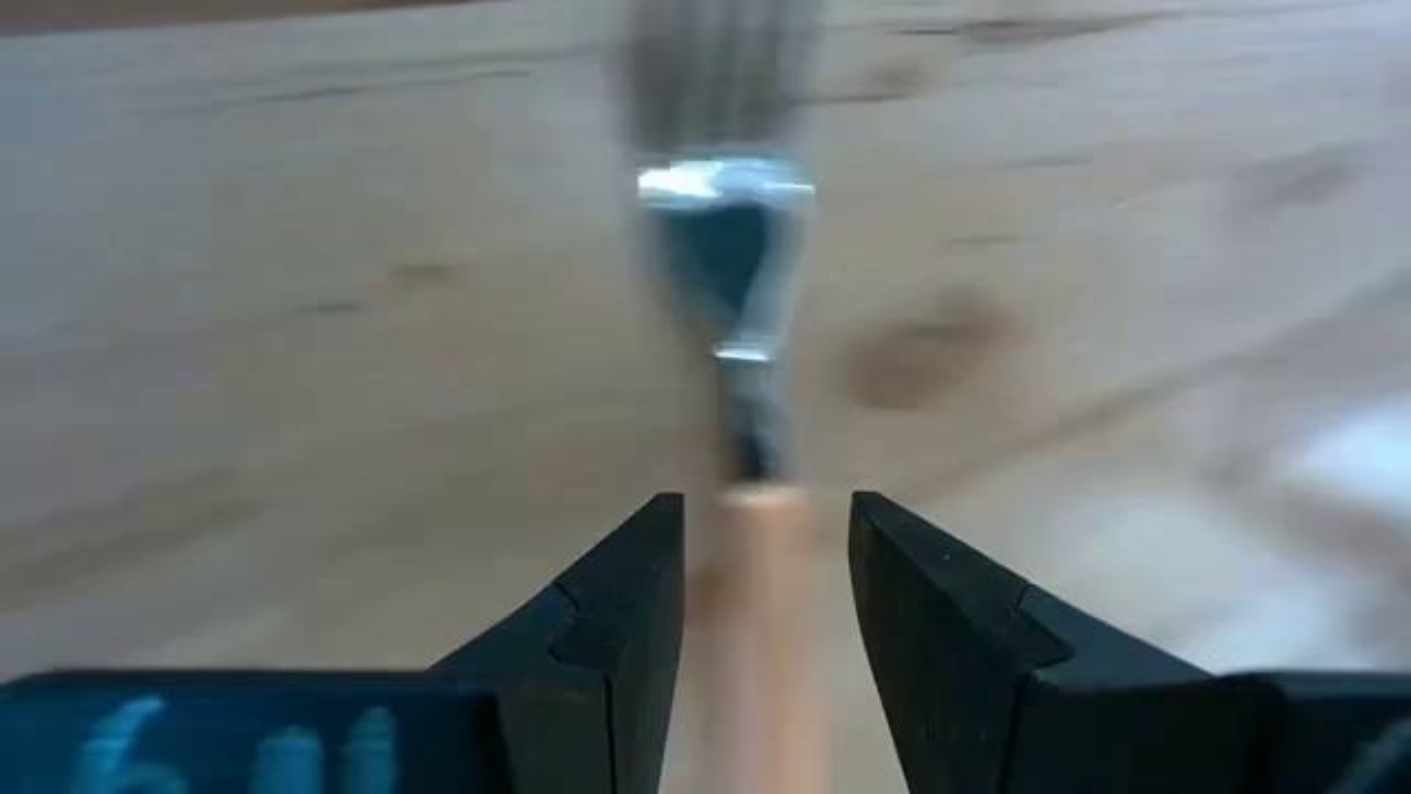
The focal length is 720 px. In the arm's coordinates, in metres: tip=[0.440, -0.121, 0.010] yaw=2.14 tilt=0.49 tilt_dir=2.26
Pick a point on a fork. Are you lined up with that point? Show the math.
Fork: at (713, 47)
Going straight down, the gripper lands at: (715, 482)
Gap right in the picture ≈ 0.000 m
Gap up in the picture ≈ 0.070 m
Picture right, in the arm's axes = (cos(yaw), sin(yaw)) = (cos(2.14), sin(2.14)) = (-0.539, 0.842)
Picture up, in the arm's axes = (-sin(yaw), cos(yaw)) = (-0.842, -0.539)
Move = gap right × picture right + gap up × picture up = 0.000 × (-0.539, 0.842) + 0.070 × (-0.842, -0.539) = (-0.059, -0.038) m
New position = tip + move = (0.440, -0.121) + (-0.059, -0.038) = (0.381, -0.159) m
Length of the move = √((-0.059)² + (-0.038)²) = 0.070 m
Lined up (within 0.02 m)? 0.070 ≥ 0.02, so no
